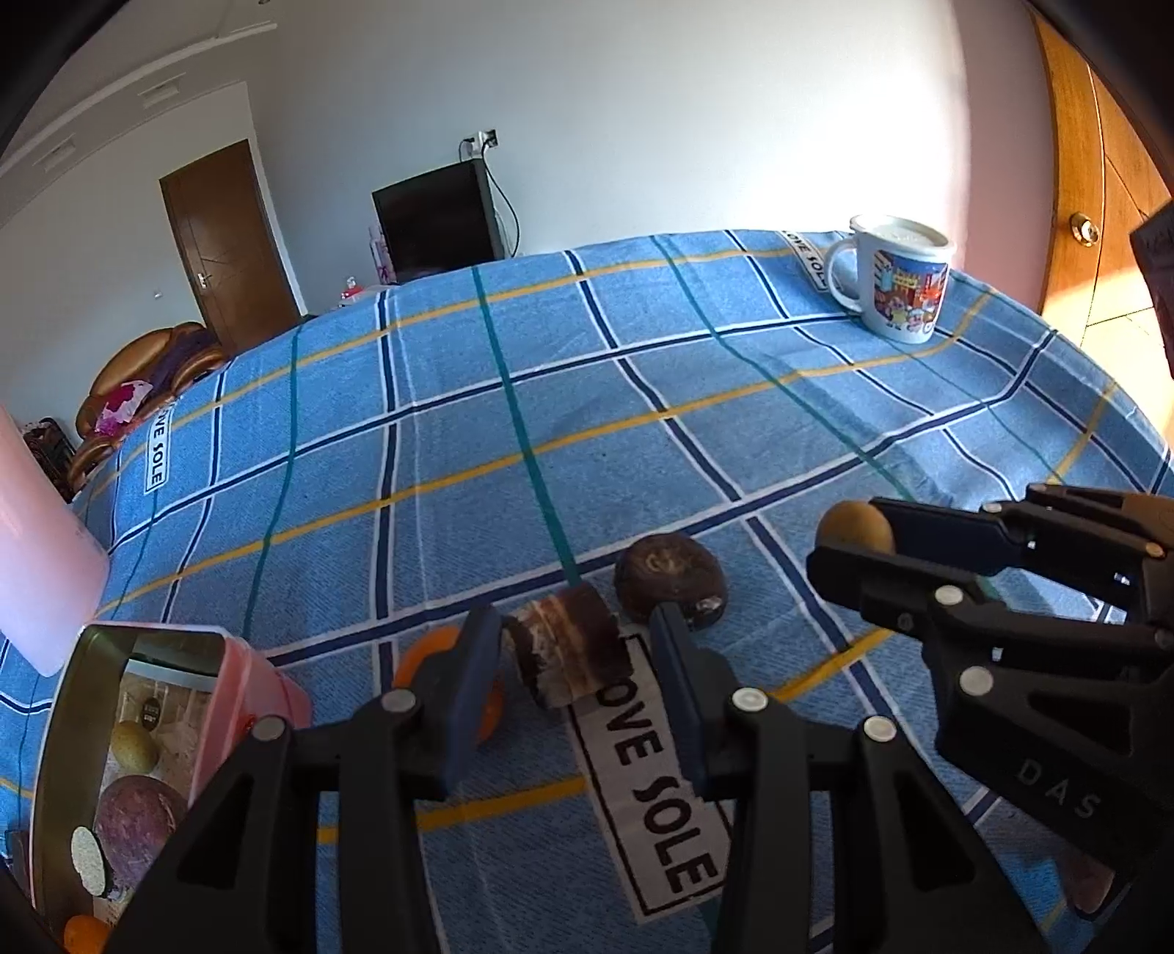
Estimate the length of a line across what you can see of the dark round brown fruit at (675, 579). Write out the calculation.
Physical size: about 3.7 cm
Edges: (613, 575), (726, 583)
Size in the image = sqrt((726 - 613)^2 + (583 - 575)^2) = 113 px
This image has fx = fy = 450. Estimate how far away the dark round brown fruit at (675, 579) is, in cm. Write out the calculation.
Distance = focal length * physical size / size in the image = 450 * 3.7 / 113 = 14.7 cm
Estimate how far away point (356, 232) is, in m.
2.112
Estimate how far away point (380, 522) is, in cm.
20.5
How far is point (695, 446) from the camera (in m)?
0.217
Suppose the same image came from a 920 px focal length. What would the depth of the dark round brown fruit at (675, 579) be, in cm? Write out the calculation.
Distance = focal length * physical size / size in the image = 920 * 3.7 / 113 = 30.1 cm
